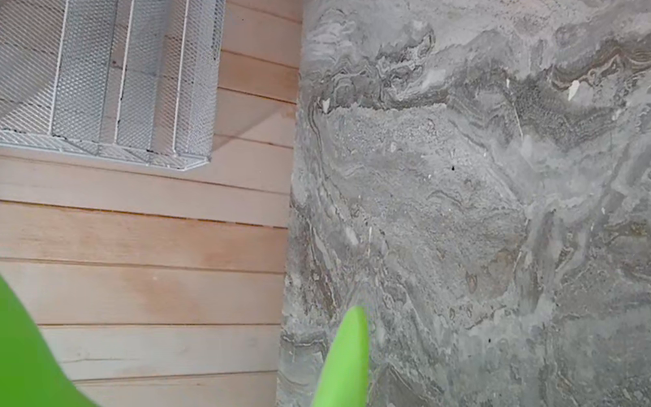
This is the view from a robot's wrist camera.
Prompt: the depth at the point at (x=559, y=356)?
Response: That's 347 mm.

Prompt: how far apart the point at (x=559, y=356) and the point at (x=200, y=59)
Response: It's about 537 mm.

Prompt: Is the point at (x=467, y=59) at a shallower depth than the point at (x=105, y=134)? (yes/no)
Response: yes

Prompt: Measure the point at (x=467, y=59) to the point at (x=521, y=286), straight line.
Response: Just about 185 mm.

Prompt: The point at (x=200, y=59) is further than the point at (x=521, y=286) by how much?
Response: Depth difference is 319 mm.

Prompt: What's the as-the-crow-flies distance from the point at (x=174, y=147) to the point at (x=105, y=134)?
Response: Estimated: 87 mm.

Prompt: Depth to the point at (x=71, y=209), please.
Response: Maybe 729 mm.

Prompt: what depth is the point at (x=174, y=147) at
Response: About 650 mm.

